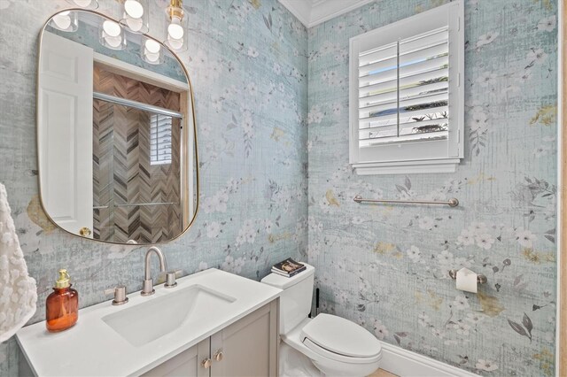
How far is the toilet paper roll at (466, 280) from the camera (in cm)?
147.5
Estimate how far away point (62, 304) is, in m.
0.85
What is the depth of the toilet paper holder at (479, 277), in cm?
148.9
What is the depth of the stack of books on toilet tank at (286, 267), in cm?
174.0
